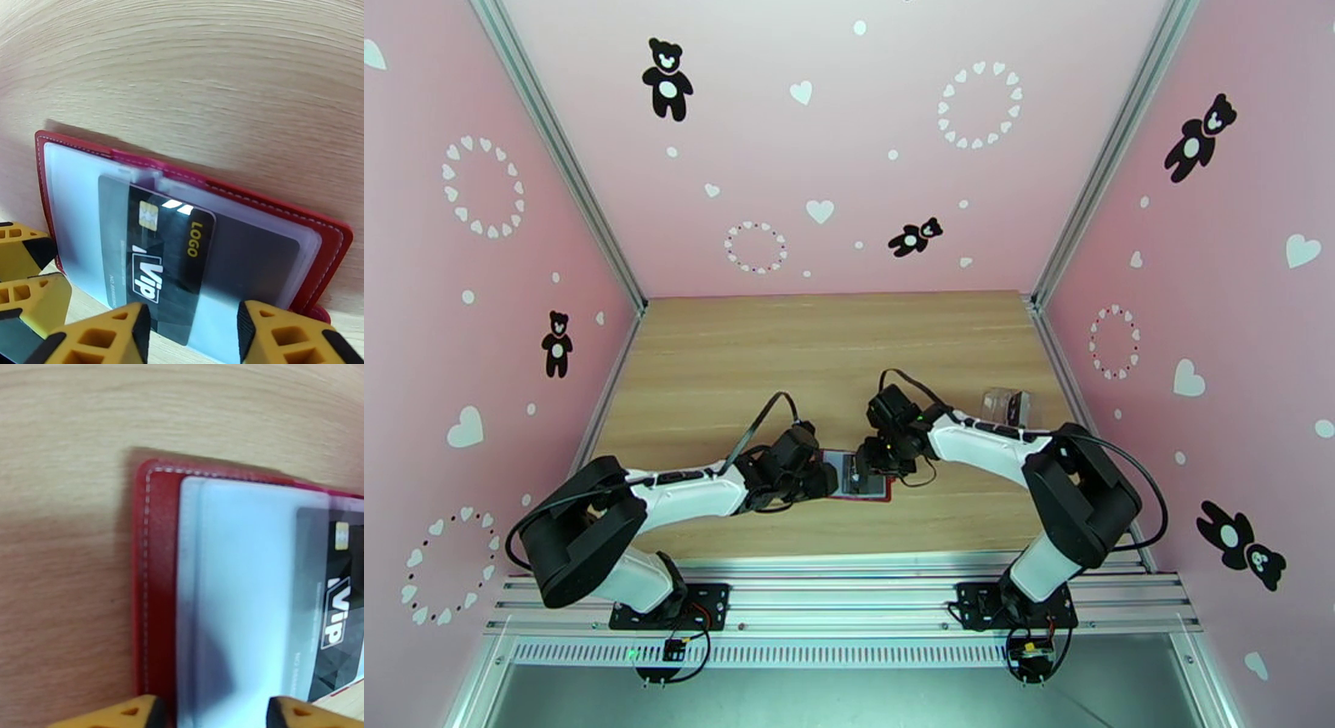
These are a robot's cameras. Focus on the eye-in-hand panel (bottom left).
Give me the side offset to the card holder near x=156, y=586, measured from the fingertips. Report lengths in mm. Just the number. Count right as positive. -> -17
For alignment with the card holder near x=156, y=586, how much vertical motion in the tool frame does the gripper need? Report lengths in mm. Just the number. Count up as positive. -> 39
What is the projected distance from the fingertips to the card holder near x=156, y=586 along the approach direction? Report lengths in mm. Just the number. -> 14
